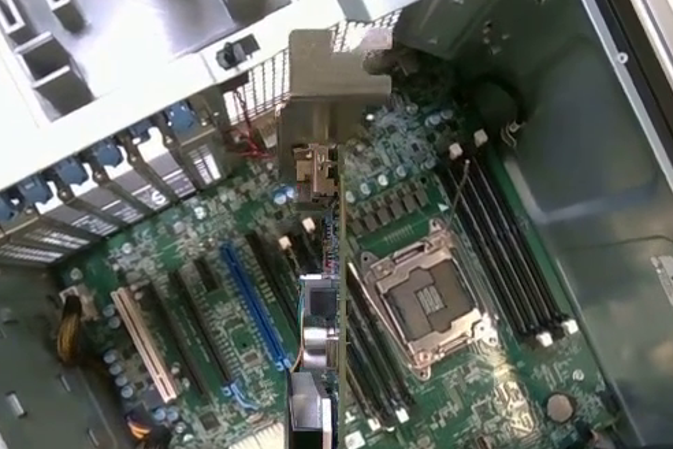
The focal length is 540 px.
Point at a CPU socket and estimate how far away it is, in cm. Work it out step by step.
Location: (419, 290)
Opposite edges: (402, 250), (450, 353)
Size in pixels = √((450 − 402)² + (353 − 250)²) = 114 px
Physical size ≈ 8.2 cm
Distance from the camera = focal length × physical size ÷ size in pixels = 540 × 8.2 ÷ 114 = 38.8 cm
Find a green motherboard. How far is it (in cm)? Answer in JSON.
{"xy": [483, 396], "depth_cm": 39.2}
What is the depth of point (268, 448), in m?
0.385
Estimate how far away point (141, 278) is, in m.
0.386
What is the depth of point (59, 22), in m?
0.395
